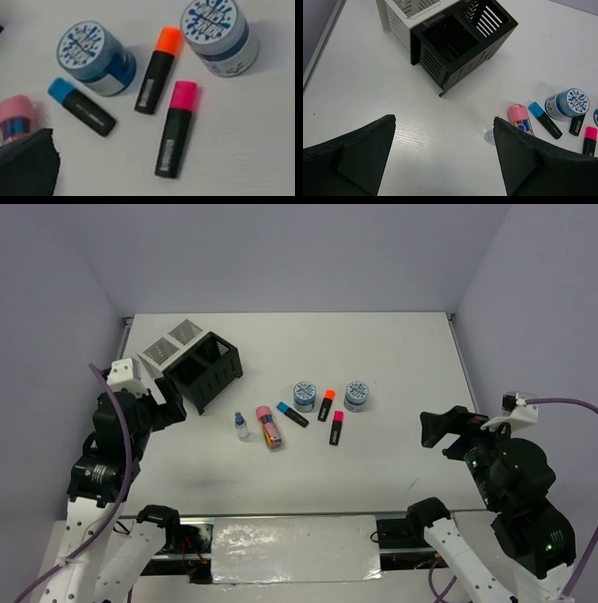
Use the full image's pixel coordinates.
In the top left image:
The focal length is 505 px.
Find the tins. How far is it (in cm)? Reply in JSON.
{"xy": [220, 30], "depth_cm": 49.1}
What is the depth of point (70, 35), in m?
0.562
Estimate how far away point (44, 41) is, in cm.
67.0
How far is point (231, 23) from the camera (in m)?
0.489
